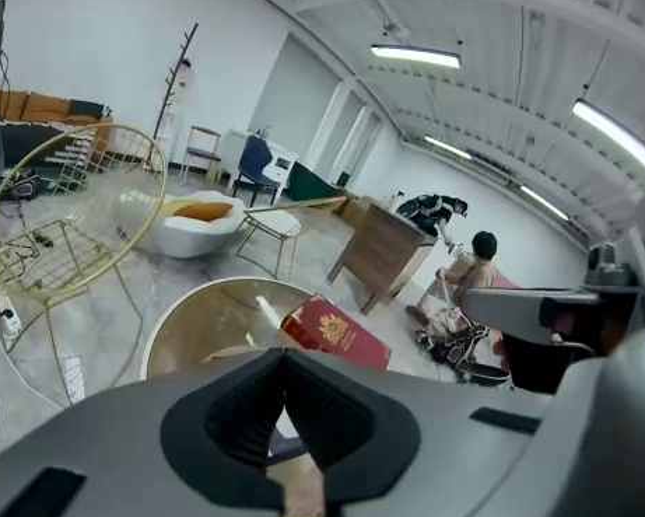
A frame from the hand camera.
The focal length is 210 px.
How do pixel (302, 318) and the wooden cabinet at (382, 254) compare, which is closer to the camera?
pixel (302, 318)

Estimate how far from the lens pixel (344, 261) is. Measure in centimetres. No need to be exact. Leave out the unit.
172

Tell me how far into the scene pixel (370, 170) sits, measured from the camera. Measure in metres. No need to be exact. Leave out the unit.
5.17

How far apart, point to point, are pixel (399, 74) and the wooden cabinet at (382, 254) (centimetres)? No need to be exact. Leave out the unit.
345

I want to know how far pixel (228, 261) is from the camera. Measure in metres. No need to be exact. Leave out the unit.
1.35

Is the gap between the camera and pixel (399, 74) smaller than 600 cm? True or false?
True.

